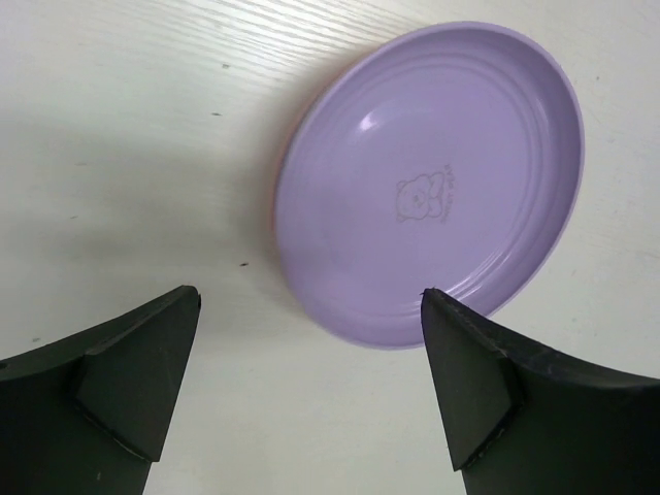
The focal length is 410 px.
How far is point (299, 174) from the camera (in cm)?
23.1
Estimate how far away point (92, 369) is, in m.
0.085
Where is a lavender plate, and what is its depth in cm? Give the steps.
Position in the image: (431, 170)
Endpoints: (288, 281), (570, 88)
Size in the image = √((570 - 288)² + (281 - 88)²) = 342 px
Real size ≈ 19.9 cm
Distance from the camera = focal length · real size / size in the image = 410 · 19.9 / 342 = 23.9 cm
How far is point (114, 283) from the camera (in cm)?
25.0
